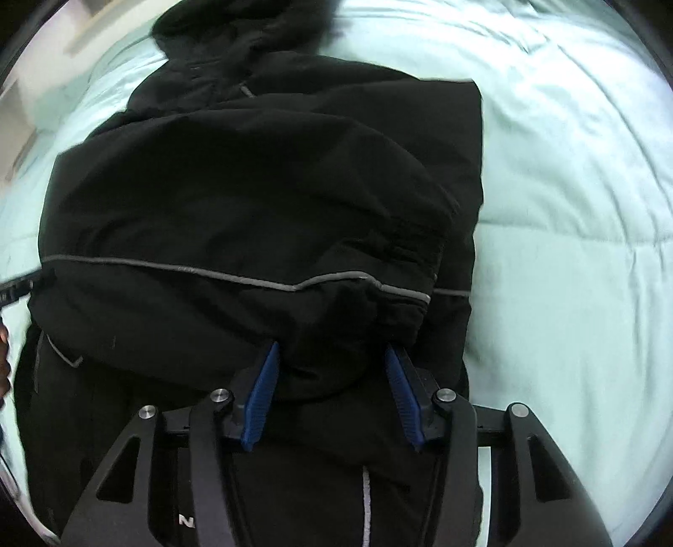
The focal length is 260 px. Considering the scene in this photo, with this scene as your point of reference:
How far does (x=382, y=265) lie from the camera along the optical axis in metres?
0.11

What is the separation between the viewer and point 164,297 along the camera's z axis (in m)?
0.12

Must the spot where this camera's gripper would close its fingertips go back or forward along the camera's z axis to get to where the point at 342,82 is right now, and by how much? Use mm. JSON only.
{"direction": "forward", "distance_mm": 37}

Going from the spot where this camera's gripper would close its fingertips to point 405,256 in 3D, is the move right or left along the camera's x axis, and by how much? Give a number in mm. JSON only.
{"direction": "right", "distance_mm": 31}

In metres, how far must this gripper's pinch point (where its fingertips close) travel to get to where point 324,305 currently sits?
0.03

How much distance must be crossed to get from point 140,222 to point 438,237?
16.9cm

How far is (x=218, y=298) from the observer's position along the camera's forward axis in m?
0.12

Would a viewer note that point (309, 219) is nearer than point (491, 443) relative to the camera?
No

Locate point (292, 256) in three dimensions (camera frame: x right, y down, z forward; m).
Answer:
(-0.019, -0.011, 0.120)

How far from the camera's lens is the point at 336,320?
0.11m

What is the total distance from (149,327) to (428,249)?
0.15m

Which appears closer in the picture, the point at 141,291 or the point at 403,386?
the point at 403,386

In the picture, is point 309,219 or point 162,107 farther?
point 162,107

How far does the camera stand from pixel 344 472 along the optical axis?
11.4cm

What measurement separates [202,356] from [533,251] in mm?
211

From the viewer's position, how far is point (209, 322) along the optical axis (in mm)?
122

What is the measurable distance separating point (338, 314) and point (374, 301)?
1.6 cm

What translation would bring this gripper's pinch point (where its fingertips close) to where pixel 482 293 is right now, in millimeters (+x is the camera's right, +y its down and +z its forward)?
(85, -29, 3)

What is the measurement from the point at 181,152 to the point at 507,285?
0.21m

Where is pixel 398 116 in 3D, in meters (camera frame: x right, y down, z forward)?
(0.042, -0.105, 0.138)

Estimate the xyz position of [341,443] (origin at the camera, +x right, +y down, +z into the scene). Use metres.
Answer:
(0.004, 0.080, 0.109)

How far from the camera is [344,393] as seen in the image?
0.12 metres

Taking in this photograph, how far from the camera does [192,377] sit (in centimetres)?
11.4

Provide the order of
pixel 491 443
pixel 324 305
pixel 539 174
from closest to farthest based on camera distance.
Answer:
pixel 491 443 → pixel 324 305 → pixel 539 174

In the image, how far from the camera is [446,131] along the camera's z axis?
138 mm

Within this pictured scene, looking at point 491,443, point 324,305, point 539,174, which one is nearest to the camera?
point 491,443

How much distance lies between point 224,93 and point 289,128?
5.69 inches
